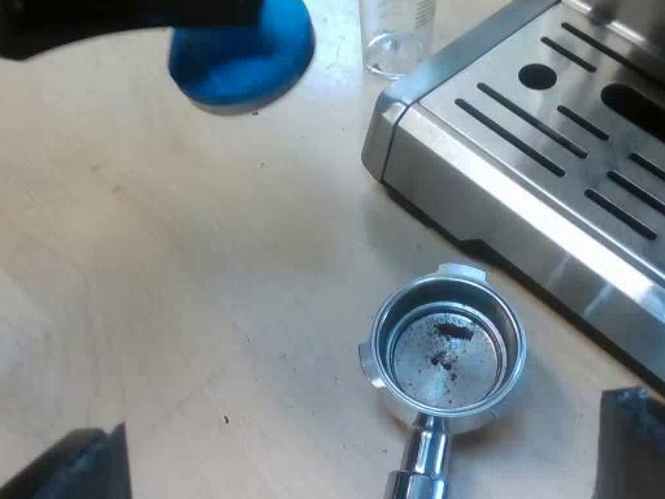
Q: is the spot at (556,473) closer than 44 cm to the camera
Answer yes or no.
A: Yes
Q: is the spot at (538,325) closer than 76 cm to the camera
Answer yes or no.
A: Yes
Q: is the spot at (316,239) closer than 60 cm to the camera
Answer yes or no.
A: Yes
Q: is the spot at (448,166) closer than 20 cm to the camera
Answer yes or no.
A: No
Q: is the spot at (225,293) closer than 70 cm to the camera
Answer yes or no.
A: Yes
